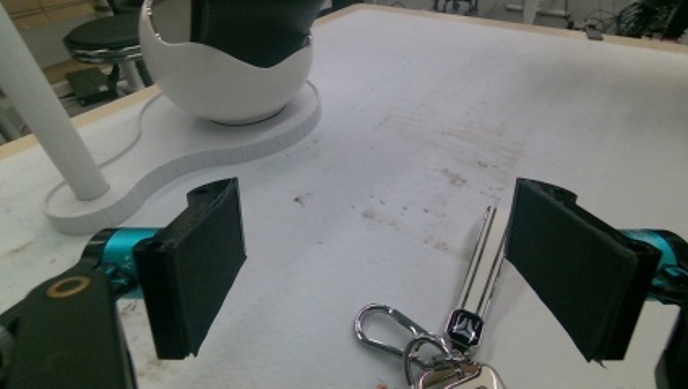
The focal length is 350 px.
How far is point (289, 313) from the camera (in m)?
0.181
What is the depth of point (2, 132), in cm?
133.8
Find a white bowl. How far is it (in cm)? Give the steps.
Location: (236, 93)
Edge pixels: (142, 50), (297, 89)
Span in the image = sqrt((297 - 142)^2 + (89 - 50)^2) = 160 px
True span ≈ 11.6 cm
Distance from the camera = focal length * true span / span in the image = 350 * 11.6 / 160 = 25.4 cm
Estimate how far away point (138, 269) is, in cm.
6.7
